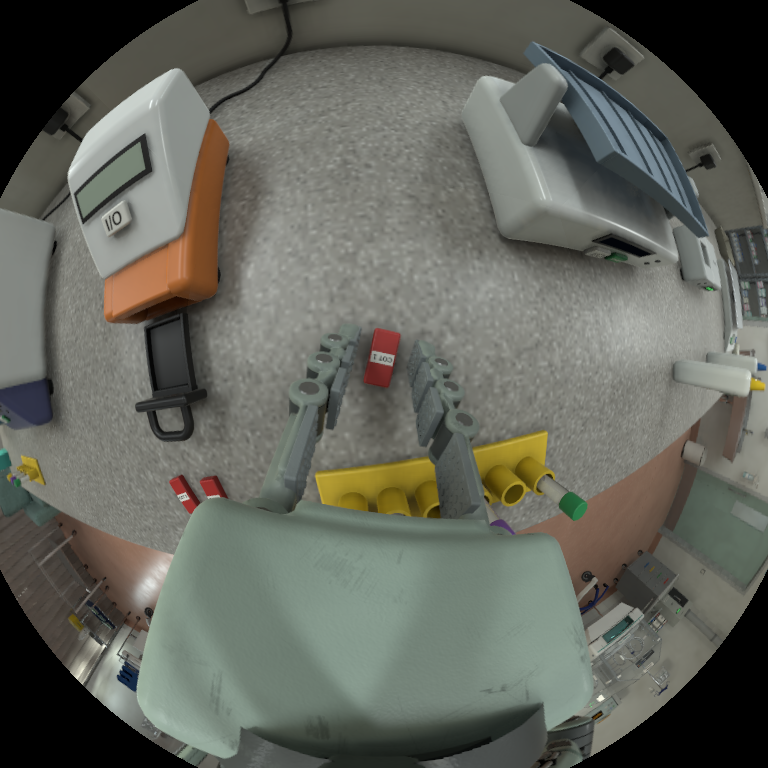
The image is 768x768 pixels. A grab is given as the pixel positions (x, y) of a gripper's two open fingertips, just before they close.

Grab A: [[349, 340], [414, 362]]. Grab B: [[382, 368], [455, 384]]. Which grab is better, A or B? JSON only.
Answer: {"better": "A", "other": "finger_hits_object"}

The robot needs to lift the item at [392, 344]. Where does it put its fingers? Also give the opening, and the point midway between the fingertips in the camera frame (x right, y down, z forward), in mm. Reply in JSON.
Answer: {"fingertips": [[352, 351], [409, 363]], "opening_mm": 41, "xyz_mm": [-2, -18, 175]}

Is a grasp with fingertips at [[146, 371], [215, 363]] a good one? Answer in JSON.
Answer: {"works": true}

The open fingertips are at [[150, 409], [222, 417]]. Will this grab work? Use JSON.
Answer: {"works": true}

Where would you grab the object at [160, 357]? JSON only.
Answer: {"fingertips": [[146, 386], [219, 365]]}

